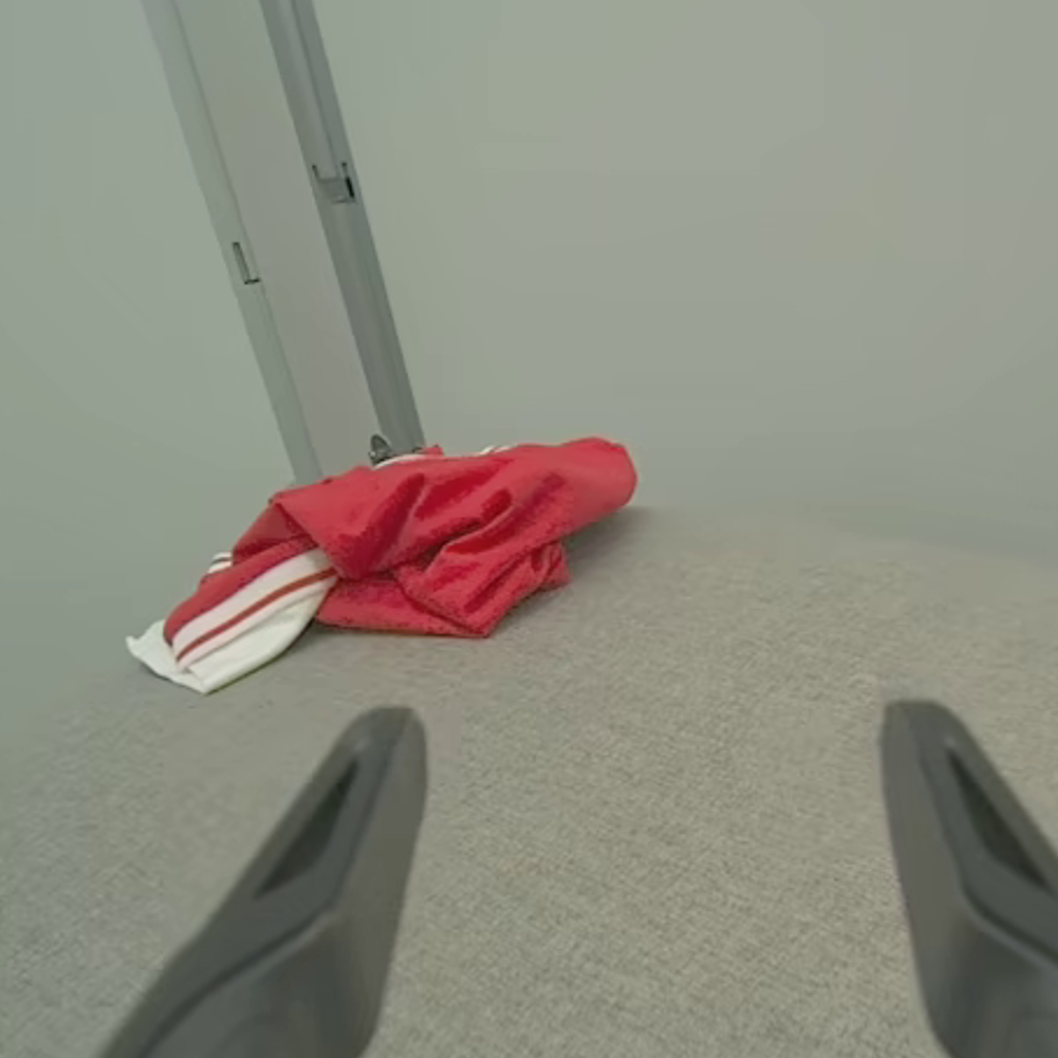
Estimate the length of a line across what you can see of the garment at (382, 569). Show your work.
Actual span ≈ 6.7 cm
Endpoints: (362, 469), (395, 629)
Span in pixels = √((395 − 362)² + (629 − 469)²) = 163 px
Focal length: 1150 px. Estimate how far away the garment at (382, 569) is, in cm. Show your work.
Depth = focal length × actual span / span in pixels = 1150 × 6.7 / 163 = 47.3 cm
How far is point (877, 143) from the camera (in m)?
0.656
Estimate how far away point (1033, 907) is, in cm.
8.4
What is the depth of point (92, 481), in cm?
87.3
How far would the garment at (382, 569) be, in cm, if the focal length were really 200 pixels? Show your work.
Depth = focal length × actual span / span in pixels = 200 × 6.7 / 163 = 8.2 cm
